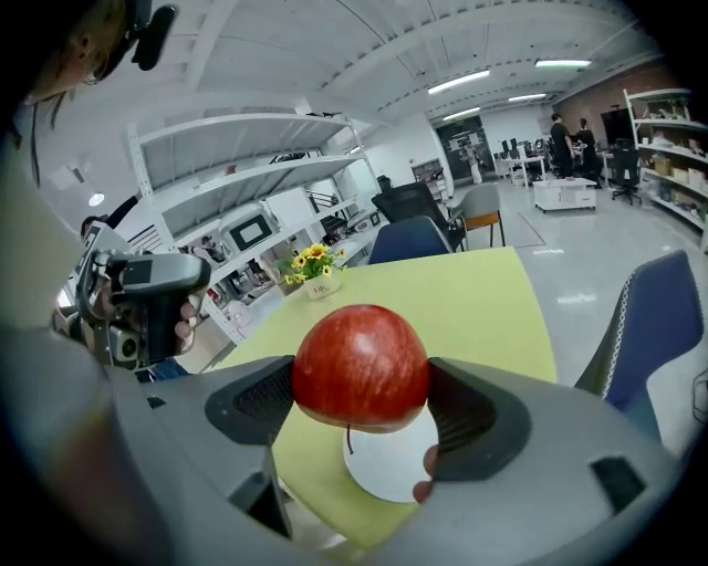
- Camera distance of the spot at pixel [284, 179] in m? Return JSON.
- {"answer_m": 1.23}
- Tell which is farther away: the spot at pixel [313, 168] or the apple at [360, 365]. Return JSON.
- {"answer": "spot at pixel [313, 168]"}
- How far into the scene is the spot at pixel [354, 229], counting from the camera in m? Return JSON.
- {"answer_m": 1.98}
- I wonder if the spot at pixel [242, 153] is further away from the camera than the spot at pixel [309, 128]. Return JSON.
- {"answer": false}
